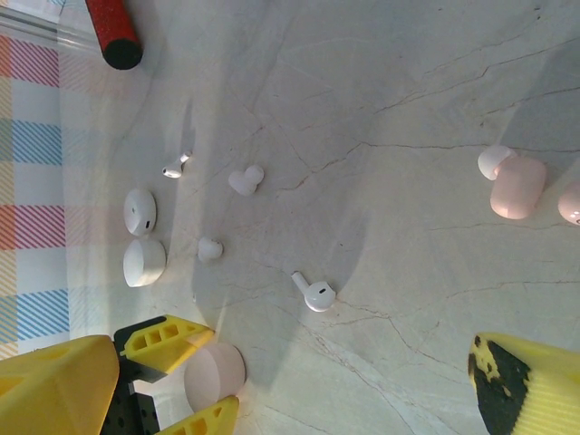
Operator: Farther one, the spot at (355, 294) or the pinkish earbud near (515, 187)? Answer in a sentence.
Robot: The spot at (355, 294) is the farther one.
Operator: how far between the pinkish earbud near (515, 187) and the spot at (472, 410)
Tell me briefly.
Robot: Looks like 9.0 cm.
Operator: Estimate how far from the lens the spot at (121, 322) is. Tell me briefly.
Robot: Looks like 45.2 cm.
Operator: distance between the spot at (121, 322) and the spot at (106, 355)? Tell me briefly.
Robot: Straight line: 41.0 cm.
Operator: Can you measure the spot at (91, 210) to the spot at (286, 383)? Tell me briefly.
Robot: Around 46.3 cm, point to point.
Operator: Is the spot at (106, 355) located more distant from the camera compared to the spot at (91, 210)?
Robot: No.
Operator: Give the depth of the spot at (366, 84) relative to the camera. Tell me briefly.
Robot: Close to 17.6 cm.
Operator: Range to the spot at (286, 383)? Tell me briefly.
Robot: Depth: 22.2 cm.
